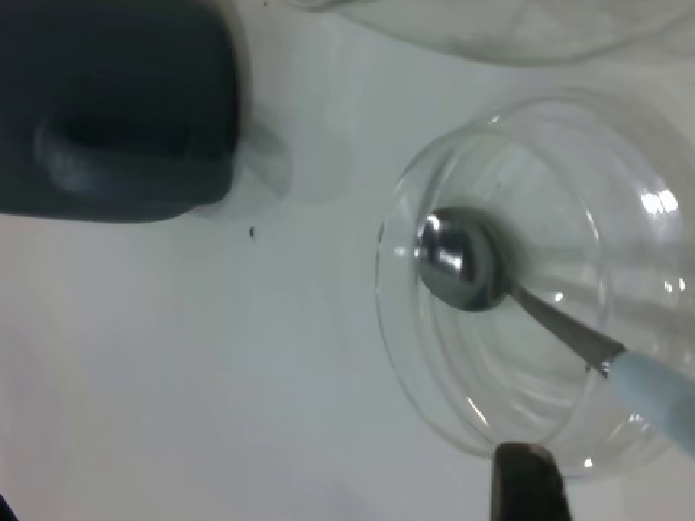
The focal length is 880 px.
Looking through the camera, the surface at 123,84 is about 29.3 cm away.
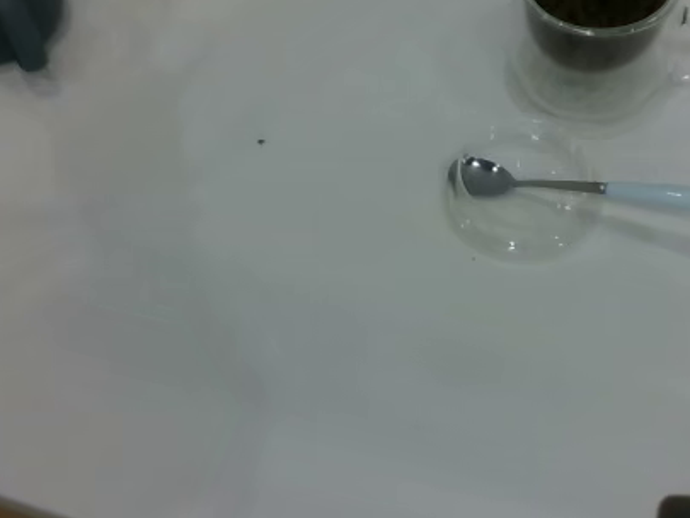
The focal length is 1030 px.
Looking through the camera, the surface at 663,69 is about 61.2 cm away.
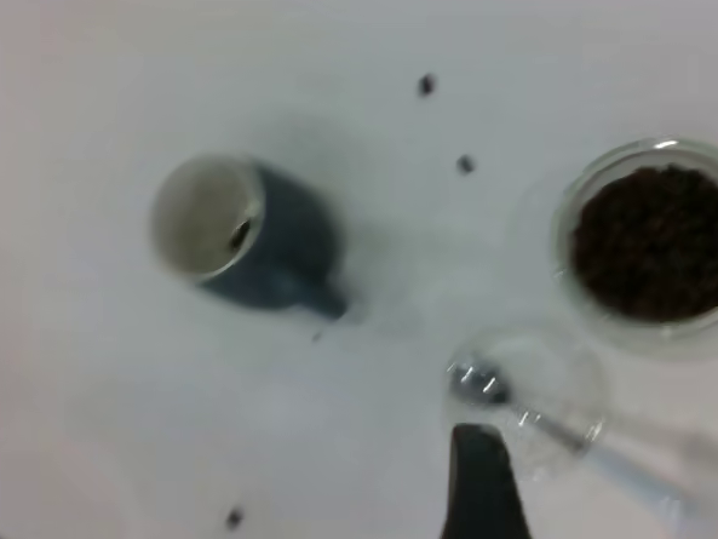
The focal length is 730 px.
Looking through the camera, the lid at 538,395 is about 40.4 cm away.
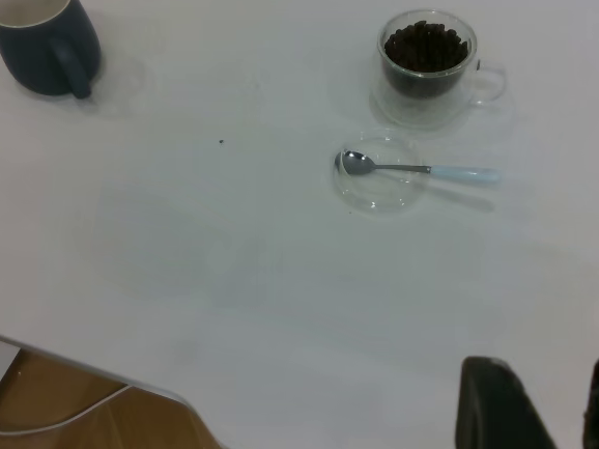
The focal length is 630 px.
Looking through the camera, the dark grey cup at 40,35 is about 57.2 cm away.
